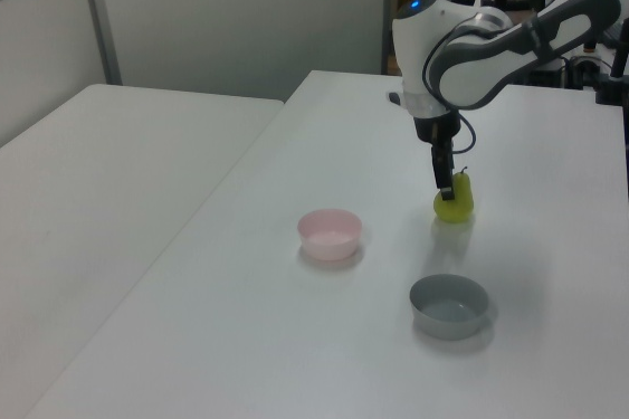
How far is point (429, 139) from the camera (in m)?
1.155
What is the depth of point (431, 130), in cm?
114.0
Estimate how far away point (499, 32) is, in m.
0.989
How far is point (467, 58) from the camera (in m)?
0.942
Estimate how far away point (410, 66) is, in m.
1.067
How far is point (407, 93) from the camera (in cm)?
111.4
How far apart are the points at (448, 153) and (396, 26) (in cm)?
24.8
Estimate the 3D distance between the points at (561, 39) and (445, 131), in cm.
27.6
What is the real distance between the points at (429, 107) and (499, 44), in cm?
20.0
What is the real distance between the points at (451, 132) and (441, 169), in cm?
6.3
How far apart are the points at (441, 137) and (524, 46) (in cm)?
25.9
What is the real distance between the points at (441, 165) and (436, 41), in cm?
20.9
